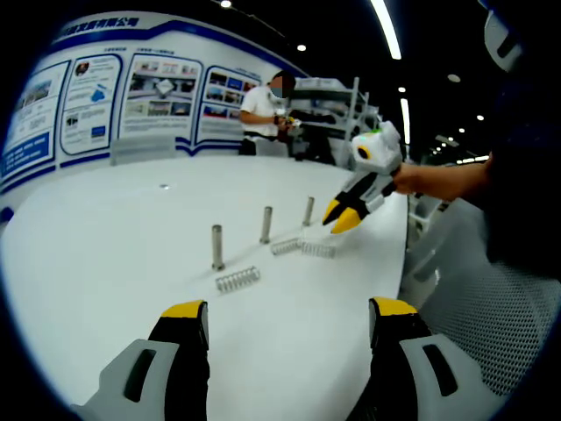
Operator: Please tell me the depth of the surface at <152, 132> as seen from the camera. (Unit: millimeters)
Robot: 1533
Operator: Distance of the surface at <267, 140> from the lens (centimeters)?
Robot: 155.4
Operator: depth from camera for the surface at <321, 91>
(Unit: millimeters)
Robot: 2171
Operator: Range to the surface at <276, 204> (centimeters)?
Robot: 46.2
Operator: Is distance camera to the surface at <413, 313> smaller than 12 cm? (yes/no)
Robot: Yes.
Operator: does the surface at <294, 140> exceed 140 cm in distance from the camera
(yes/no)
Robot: Yes.
